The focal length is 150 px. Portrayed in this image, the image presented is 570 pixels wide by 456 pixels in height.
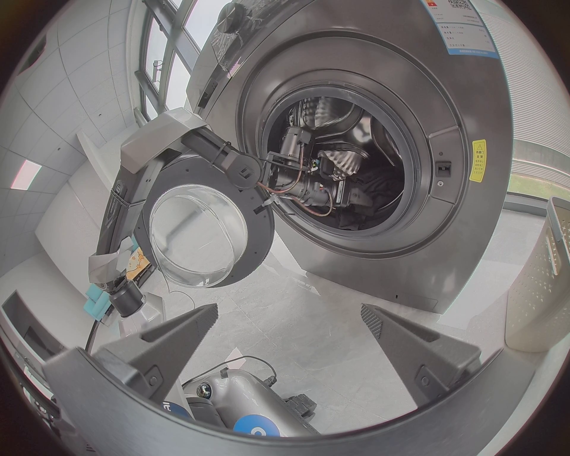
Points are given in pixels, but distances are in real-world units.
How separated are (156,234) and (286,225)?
39.4 cm

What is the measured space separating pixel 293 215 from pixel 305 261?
0.820ft

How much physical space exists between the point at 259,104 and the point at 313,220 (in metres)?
0.296

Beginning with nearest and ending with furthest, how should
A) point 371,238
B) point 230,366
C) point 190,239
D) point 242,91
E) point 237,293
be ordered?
point 242,91, point 371,238, point 190,239, point 230,366, point 237,293

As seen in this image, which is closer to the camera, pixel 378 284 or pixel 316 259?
pixel 378 284

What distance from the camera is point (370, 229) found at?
0.300m

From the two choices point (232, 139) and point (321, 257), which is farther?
point (321, 257)

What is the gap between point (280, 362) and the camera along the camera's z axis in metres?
0.445

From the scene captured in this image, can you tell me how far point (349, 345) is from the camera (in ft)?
1.308

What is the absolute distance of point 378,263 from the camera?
0.343 meters

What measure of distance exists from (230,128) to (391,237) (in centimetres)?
43.1

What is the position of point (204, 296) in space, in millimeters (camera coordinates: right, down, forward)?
(-554, 469, 940)

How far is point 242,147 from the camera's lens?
13.81 inches

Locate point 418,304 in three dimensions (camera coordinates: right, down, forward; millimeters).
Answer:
(394, 226, 340)

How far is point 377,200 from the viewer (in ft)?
1.060

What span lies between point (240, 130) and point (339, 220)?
1.067ft

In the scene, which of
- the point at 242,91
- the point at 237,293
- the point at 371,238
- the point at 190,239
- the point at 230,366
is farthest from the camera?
the point at 237,293

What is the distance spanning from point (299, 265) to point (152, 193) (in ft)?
2.029

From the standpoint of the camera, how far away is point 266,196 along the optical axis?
424 millimetres

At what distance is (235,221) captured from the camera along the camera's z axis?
40.4 cm

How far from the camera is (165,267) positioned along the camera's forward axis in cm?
37.6

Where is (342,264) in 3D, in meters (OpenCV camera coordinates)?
(0.177, 0.115, 0.460)

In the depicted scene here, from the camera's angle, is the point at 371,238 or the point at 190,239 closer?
the point at 371,238
